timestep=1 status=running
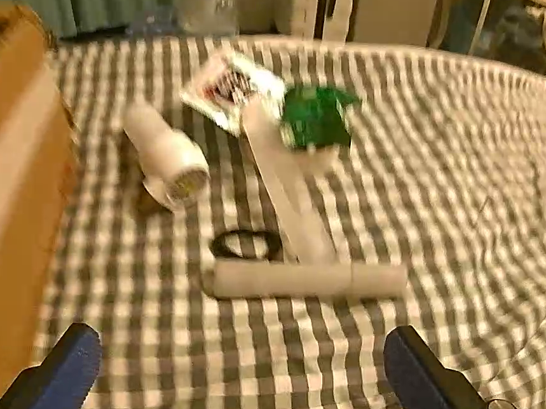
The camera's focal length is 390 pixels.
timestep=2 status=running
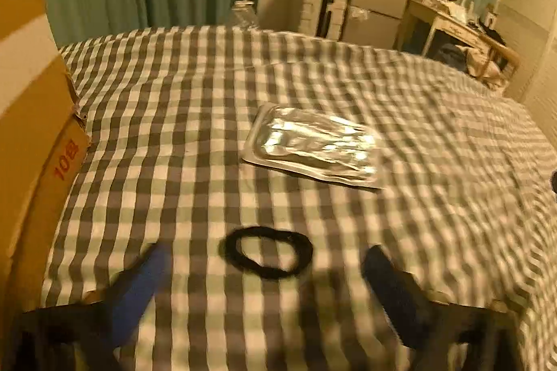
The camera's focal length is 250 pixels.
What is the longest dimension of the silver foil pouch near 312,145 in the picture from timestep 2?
about 9.0 cm
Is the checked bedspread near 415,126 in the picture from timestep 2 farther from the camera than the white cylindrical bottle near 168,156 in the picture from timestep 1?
nope
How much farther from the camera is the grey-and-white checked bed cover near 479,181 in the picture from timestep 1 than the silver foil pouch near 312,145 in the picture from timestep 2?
15.0 cm
